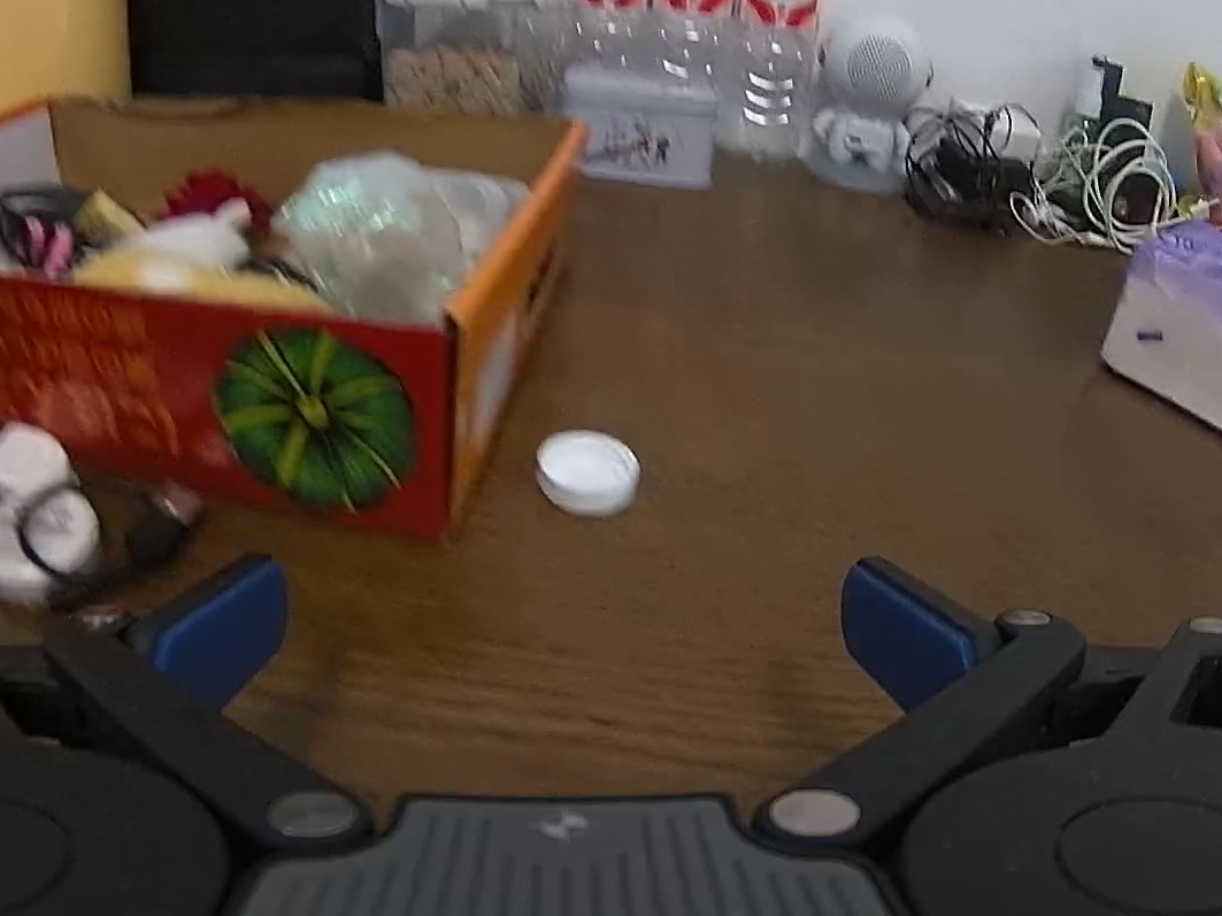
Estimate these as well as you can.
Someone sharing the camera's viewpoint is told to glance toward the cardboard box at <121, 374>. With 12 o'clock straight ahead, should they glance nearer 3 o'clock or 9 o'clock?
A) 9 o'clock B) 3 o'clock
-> A) 9 o'clock
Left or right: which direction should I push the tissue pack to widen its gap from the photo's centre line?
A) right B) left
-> A) right
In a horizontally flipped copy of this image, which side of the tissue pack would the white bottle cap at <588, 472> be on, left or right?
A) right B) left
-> A) right
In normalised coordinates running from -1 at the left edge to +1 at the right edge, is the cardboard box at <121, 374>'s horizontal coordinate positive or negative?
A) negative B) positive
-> A) negative
